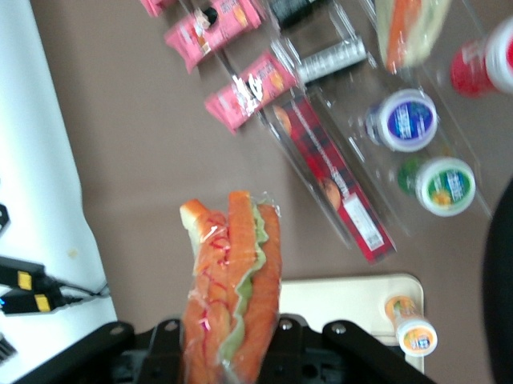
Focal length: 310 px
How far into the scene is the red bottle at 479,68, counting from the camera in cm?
~26.9 cm.
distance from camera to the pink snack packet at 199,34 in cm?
~41.3 cm.
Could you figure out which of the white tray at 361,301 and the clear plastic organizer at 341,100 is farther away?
The white tray.
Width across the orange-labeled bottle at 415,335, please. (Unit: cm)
~4.6 cm.
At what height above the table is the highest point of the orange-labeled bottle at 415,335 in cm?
~8.4 cm.
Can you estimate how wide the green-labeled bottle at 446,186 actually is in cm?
~7.8 cm.
